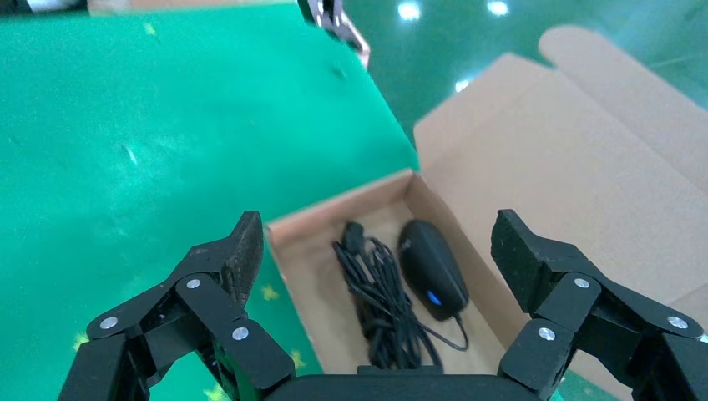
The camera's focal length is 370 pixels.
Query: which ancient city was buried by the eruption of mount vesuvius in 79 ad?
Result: pompeii was buried by that eruption, along with nearby towns like herculaneum.
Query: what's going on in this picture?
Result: a black two-fingered gripper is over an open cardboard box holding a black computer mouse and a bundled black cable, next to a bright green surface.
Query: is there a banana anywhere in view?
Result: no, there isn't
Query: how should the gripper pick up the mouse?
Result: grip its sides gently, and don't snag the cord
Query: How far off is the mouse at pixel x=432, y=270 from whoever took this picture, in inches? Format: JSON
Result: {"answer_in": 13.9}
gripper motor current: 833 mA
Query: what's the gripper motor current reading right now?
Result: 833 mA
